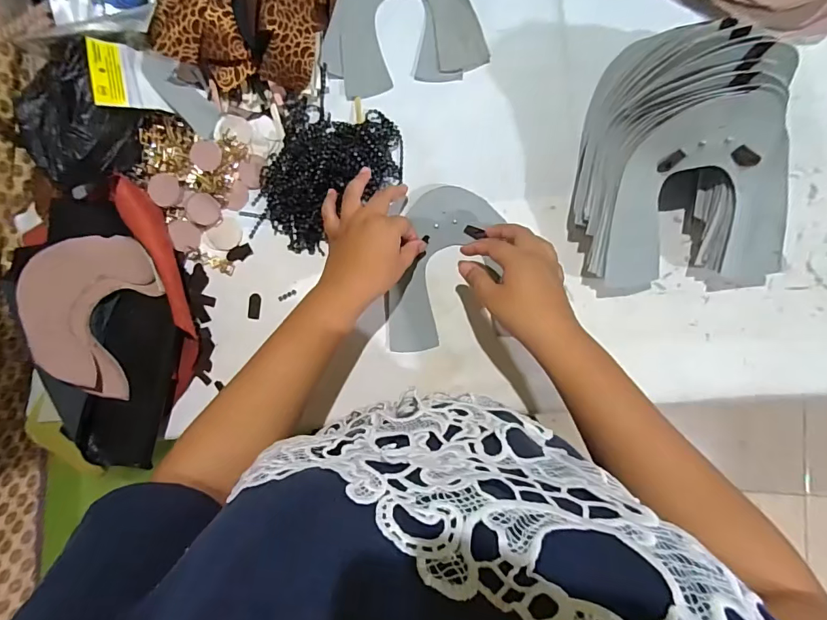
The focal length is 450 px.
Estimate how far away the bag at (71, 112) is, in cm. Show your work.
Opposite edges: (52, 52), (135, 164)
Physical size ≈ 14.9 cm
Apparent size = √((135 − 52)² + (164 − 52)²) = 139 px
Distance from the camera = focal length × physical size ÷ apparent size = 450 × 14.9 ÷ 139 = 48.2 cm
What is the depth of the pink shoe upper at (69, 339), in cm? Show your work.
Opposite edges: (96, 235), (96, 395)
Physical size ≈ 17.6 cm
Apparent size = 395 − 235 = 160 px
Distance from the camera = focal length × physical size ÷ apparent size = 450 × 17.6 ÷ 160 = 49.5 cm
